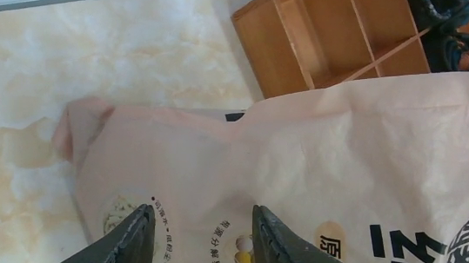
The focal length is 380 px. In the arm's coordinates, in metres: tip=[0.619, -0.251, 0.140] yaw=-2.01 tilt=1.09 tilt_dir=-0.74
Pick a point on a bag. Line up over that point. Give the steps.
Bag: pixel (405, 167)
Going straight down, the gripper lands at: (189, 216)
Gap right in the image ≈ 0.043 m
Gap up in the image ≈ 0.015 m
Image right, in the arm's axes = (cos(yaw), sin(yaw)) = (cos(-2.01), sin(-2.01)) = (-0.425, -0.905)
Image up, in the arm's axes = (-sin(yaw), cos(yaw)) = (0.905, -0.425)
Move = gap right · image right + gap up · image up = 0.043 · (-0.425, -0.905) + 0.015 · (0.905, -0.425) = (-0.005, -0.045) m
Target = tip + move = (0.619, -0.251) + (-0.005, -0.045) = (0.614, -0.296) m
Distance to move = √((-0.005)² + (-0.045)²) = 0.045 m
Already lined up (within 0.02 m)? 0.045 ≥ 0.02, so no
